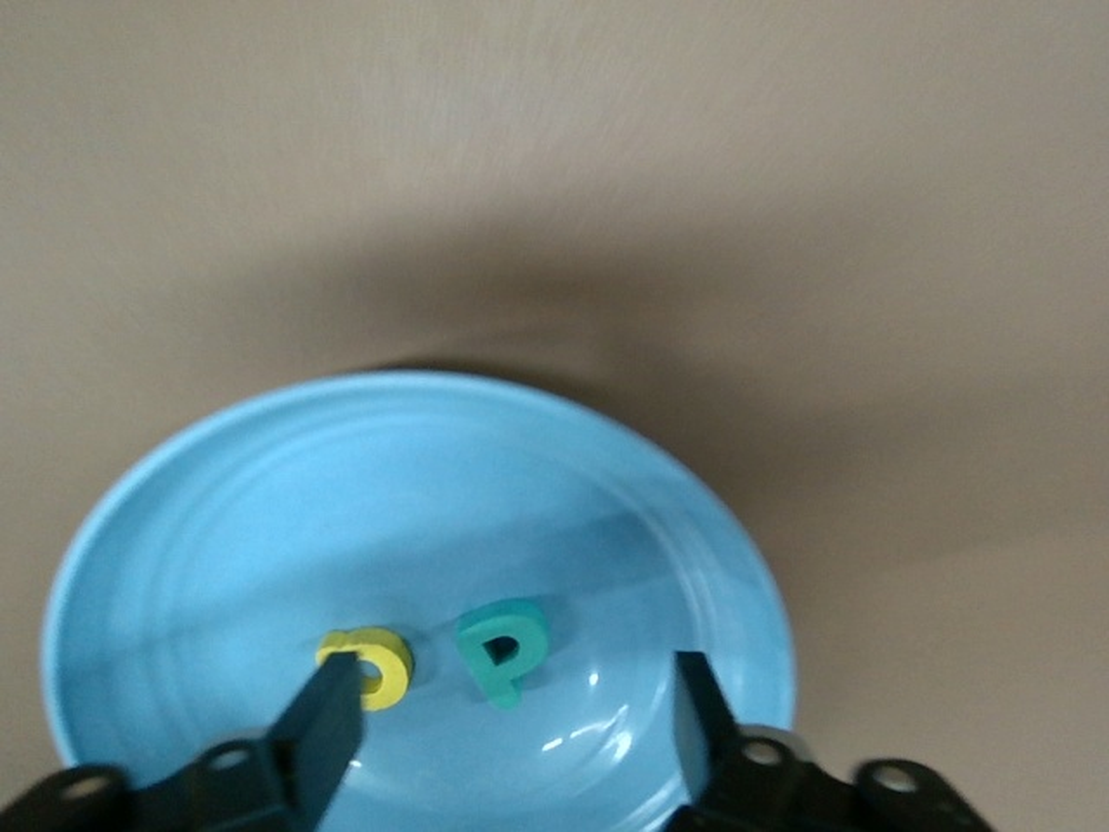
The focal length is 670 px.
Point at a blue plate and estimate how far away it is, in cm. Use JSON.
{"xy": [399, 501], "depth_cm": 18.1}
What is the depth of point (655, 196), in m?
0.166
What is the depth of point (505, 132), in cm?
16.0
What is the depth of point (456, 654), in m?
0.198
